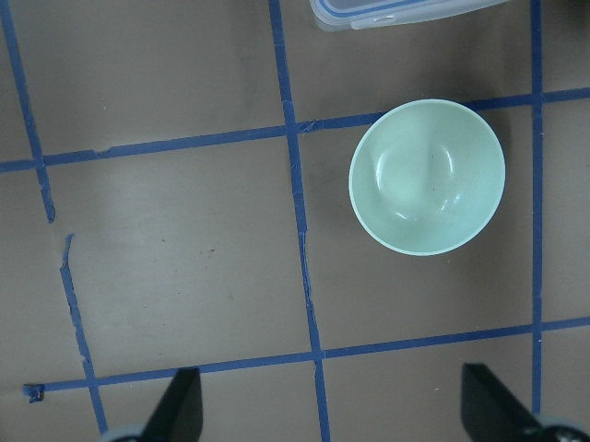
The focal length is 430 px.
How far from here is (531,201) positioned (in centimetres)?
43.3

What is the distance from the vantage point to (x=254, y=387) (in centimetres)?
47.1

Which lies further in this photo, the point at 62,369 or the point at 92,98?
the point at 62,369

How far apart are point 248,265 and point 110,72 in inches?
8.94

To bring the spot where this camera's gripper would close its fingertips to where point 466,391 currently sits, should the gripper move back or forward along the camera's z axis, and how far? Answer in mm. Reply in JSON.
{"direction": "back", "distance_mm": 19}

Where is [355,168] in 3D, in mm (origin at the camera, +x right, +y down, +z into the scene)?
(51, -46, 375)

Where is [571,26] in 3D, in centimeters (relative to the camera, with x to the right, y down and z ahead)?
(25.7, -18.3, 39.8)

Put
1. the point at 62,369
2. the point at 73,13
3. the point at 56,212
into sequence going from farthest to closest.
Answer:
the point at 62,369, the point at 56,212, the point at 73,13

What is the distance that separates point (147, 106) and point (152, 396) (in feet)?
1.015

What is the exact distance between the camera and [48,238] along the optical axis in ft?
1.417

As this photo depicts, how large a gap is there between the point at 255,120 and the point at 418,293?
0.801 ft

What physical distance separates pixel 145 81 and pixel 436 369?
42.2 cm

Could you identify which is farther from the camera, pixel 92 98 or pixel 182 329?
pixel 182 329

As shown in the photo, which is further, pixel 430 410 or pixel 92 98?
pixel 430 410

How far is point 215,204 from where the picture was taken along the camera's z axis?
42.8cm

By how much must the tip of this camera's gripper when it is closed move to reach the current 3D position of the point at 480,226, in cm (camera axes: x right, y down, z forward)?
(15.0, -5.3, 21.8)

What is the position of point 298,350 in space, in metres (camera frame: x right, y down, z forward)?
(0.001, 0.140, 0.462)

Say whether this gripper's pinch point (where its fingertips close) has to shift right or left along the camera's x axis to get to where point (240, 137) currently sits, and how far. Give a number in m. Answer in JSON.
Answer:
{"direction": "left", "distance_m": 0.067}

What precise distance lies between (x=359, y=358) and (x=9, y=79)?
1.460 feet

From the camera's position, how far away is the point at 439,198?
0.424m

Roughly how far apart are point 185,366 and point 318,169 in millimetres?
255

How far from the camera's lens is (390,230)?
404 millimetres

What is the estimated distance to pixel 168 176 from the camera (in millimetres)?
421

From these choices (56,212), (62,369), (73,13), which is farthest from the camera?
(62,369)

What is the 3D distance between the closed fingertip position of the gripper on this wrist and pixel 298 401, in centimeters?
34.6

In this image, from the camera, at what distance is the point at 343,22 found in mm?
327

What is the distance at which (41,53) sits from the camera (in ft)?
1.299
